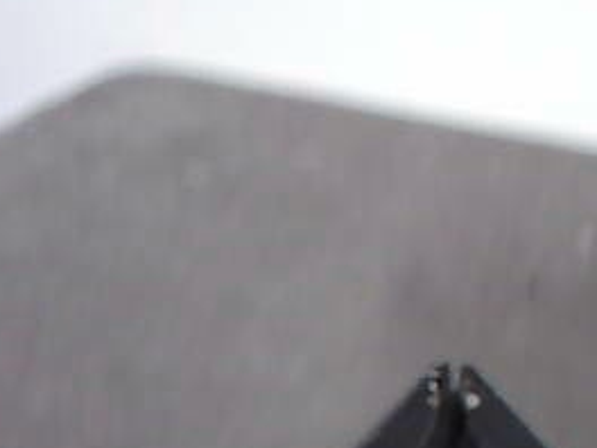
Question: i need the depth for point (371, 173)
(Unit: centimeters) No need to be exact.
Answer: 66

Question: how far between point (552, 360) and point (371, 173)
(Unit: centimeters) No need to be exact.
Answer: 23

Question: depth of point (265, 365)
(Unit: centimeters) No need to be exact.
Answer: 44

Question: Point (561, 397): less than 30 centimetres from camera?
Answer: No

Question: is point (455, 21) behind point (528, 419) depth-wise
Answer: Yes

Question: How far is point (552, 360) from where the picture was taken, in centimeters? No need to be exact.
Answer: 47

Question: Give the depth of point (145, 66) relative to the camera. (Unit: centimeters) No need to be exact.
Answer: 82

Question: Can you measure point (455, 21) to point (145, 66), in centimeters? No need to be exact.
Answer: 24

